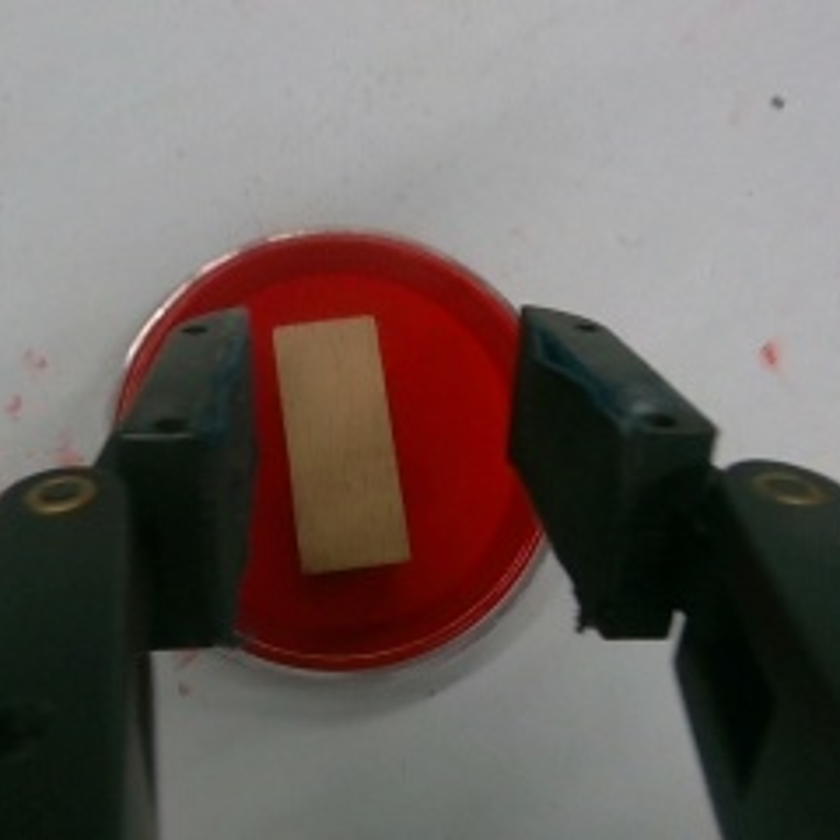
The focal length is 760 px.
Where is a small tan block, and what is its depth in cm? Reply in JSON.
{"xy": [337, 442], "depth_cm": 10.8}
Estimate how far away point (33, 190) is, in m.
0.153
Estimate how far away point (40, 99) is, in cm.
15.8
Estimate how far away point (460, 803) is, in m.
0.130
